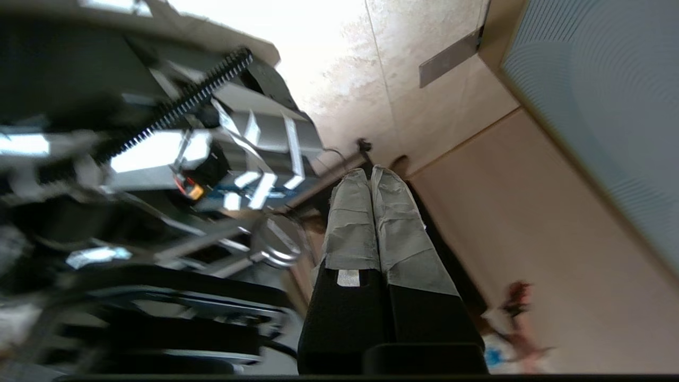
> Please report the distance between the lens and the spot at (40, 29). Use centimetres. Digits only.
49
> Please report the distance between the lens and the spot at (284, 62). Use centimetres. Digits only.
77
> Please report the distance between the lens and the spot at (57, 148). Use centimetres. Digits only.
39
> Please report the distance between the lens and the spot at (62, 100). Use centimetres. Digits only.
42
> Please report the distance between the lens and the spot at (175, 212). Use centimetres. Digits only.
54
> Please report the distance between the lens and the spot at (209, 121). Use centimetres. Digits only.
47
